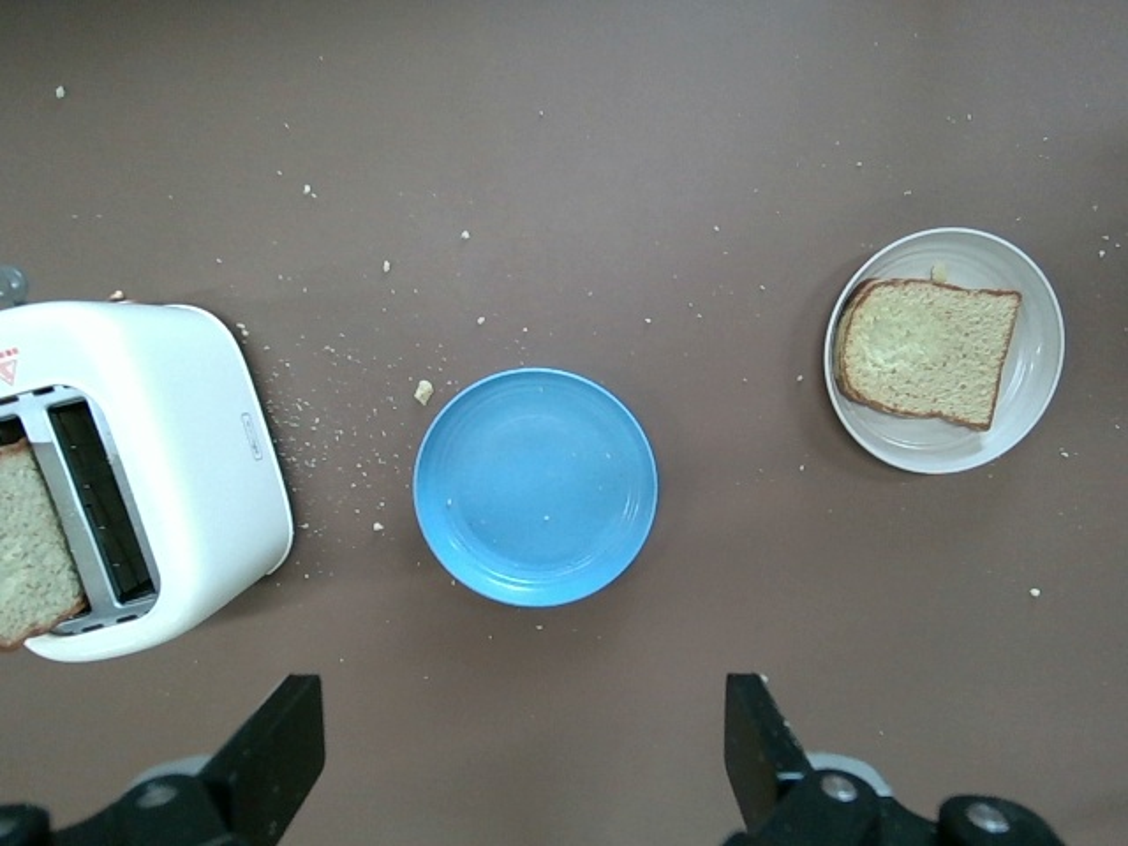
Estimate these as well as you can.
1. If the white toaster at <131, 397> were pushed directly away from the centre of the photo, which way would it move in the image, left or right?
Left.
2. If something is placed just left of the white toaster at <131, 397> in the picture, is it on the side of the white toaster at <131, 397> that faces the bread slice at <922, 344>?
No.
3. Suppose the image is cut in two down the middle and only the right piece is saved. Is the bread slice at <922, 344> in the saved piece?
Yes.
